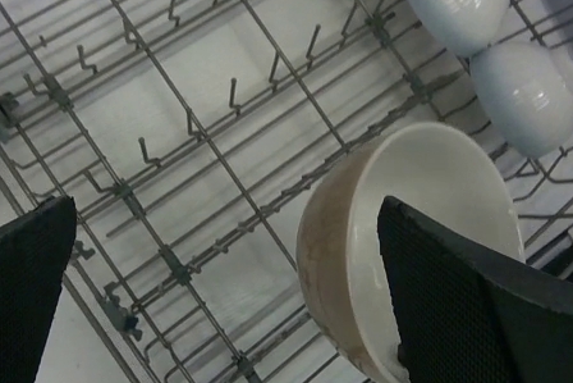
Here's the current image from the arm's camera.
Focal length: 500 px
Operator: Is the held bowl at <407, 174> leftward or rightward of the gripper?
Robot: My answer: right.
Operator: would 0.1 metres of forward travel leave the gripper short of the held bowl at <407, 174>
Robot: No
